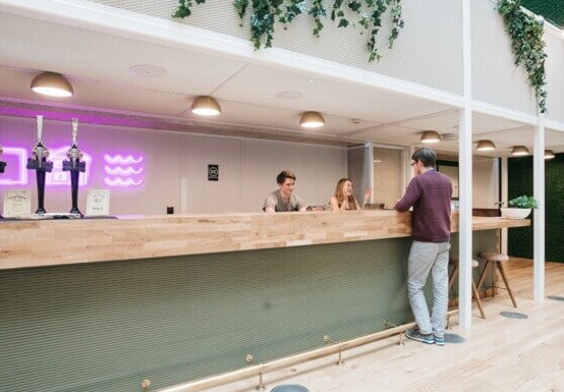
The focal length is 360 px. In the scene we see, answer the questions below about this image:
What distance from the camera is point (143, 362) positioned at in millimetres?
2351

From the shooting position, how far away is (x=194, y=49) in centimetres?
242

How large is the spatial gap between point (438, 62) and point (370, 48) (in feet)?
3.22

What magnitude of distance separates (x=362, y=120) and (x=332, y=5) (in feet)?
7.23

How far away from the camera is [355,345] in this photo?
303 cm

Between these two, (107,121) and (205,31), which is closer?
(205,31)

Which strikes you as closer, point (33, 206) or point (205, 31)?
point (205, 31)

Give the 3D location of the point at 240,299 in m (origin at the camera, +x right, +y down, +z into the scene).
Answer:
(-0.31, 0.79, 2.71)

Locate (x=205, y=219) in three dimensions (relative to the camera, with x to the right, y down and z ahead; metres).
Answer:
(-0.51, 0.16, 2.40)

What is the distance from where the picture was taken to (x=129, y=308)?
2304mm

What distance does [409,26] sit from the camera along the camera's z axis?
339 cm

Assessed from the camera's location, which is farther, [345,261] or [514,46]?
[514,46]

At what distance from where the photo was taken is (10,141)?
164 inches

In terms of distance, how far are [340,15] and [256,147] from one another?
3103 mm

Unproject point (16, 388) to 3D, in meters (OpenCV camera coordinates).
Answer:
(-1.48, 1.08, 2.01)

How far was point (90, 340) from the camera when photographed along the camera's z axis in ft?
7.17

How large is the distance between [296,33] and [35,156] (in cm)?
199

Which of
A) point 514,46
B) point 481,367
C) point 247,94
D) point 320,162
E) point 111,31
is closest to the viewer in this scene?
point 111,31

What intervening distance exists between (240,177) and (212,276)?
316 centimetres

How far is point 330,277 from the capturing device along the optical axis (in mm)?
3166

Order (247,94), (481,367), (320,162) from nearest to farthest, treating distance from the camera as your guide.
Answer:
(481,367)
(247,94)
(320,162)

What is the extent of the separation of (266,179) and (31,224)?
4.14 m

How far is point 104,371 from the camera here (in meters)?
2.23
